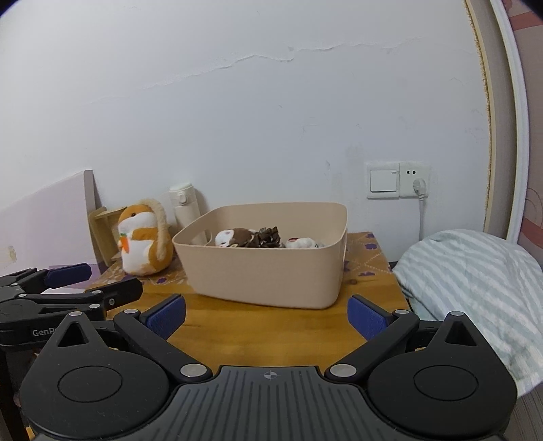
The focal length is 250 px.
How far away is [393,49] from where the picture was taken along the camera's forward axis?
42.9 centimetres

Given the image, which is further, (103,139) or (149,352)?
(103,139)

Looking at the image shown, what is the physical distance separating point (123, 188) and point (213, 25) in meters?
0.526

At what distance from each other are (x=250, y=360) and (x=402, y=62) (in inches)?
27.41

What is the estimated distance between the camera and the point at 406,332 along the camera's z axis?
0.073 m

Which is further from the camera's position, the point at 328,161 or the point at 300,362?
the point at 328,161

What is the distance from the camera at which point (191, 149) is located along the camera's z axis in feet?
1.951

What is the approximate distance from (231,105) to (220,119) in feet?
0.145

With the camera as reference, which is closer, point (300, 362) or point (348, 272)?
point (300, 362)

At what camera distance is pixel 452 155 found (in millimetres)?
517

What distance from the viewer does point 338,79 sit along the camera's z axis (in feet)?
1.598

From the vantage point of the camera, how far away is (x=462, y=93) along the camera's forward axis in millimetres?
439

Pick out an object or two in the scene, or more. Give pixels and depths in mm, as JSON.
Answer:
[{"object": "white bottle", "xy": [185, 207], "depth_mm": 589}, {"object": "wooden table", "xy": [258, 326], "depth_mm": 381}, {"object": "beige plastic bin", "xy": [265, 271], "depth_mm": 372}, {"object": "plug", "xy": [419, 185], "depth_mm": 544}, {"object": "striped blanket", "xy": [475, 295], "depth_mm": 316}]

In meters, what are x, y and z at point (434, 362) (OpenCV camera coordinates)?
(0.045, 0.034, 0.053)

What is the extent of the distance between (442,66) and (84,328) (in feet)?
2.532

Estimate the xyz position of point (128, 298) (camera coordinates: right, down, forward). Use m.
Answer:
(-0.111, 0.046, 0.171)

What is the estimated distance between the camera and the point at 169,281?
21.19 inches

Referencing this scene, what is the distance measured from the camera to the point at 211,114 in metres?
0.554
